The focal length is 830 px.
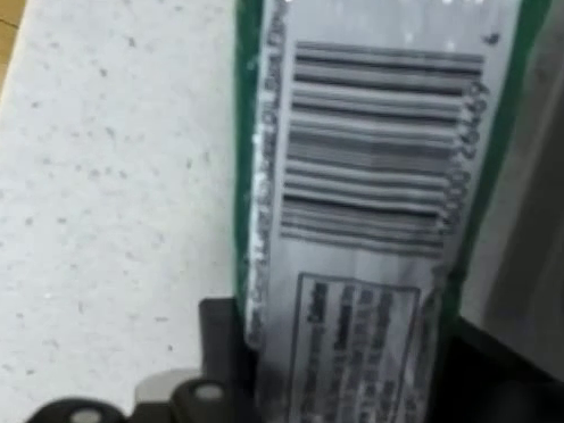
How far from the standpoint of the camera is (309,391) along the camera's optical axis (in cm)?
14.8

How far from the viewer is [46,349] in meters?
0.23

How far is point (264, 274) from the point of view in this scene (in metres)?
0.14

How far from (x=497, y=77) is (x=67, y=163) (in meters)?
0.11

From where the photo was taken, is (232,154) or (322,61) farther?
(232,154)

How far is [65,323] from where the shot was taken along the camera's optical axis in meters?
0.23

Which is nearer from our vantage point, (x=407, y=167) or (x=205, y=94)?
(x=407, y=167)

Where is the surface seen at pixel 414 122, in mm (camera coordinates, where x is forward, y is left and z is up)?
(126, -19, 13)

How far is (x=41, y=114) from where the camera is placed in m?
0.19

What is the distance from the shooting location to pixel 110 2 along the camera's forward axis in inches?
6.87

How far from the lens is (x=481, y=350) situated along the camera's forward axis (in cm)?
14.8

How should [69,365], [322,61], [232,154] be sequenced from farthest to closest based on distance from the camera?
[69,365] > [232,154] > [322,61]

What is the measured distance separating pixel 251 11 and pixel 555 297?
12.1 cm

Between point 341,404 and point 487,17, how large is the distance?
2.74 inches

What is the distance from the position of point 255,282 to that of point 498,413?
45 mm

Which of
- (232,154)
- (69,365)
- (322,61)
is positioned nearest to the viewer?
(322,61)

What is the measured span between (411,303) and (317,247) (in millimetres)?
19

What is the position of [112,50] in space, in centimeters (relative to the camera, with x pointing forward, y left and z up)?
(18.0, 3.7, 3.5)

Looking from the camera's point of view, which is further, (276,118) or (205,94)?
(205,94)

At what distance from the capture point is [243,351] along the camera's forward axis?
14.6 centimetres

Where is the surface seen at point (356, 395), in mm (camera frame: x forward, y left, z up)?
(148, -13, -33)

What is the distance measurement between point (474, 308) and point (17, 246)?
0.12m

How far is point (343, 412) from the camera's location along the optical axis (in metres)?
0.15
